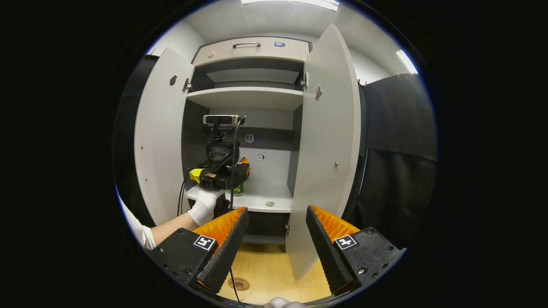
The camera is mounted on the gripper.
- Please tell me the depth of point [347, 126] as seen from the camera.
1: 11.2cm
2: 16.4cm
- 2
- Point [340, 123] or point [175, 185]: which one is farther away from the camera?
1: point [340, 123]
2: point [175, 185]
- 2
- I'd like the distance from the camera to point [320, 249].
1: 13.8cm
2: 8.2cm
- 2
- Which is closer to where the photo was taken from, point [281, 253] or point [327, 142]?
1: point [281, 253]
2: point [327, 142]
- 2
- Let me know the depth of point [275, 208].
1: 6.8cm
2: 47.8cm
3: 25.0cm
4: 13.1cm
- 2
